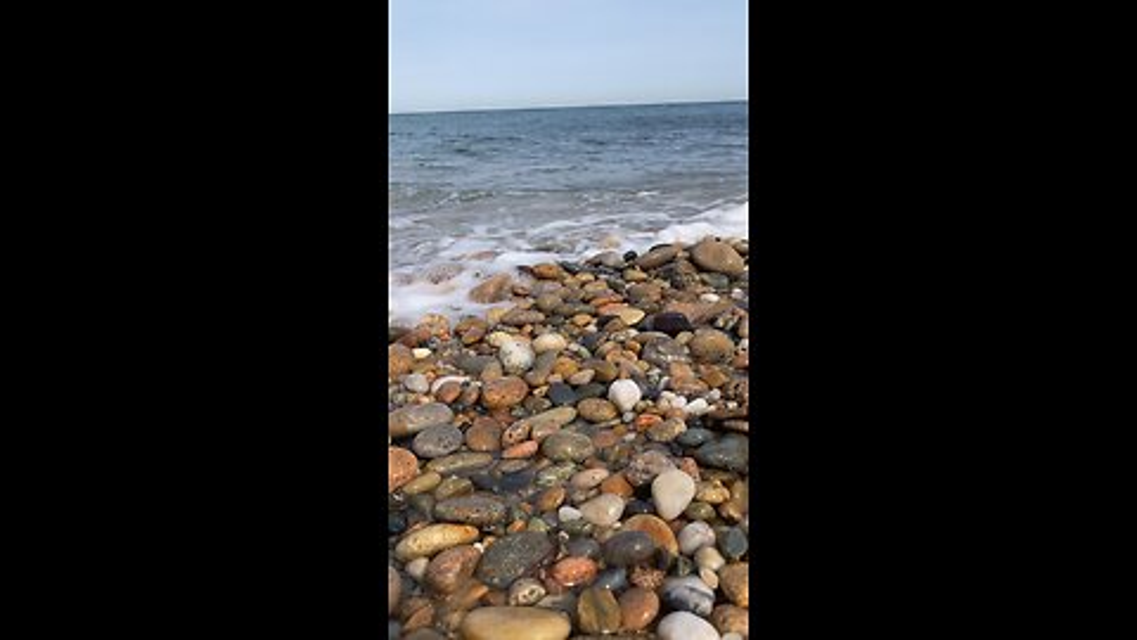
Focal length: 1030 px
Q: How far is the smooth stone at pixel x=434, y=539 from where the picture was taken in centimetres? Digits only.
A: 104.9
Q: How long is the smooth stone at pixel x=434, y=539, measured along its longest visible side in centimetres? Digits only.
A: 8.5
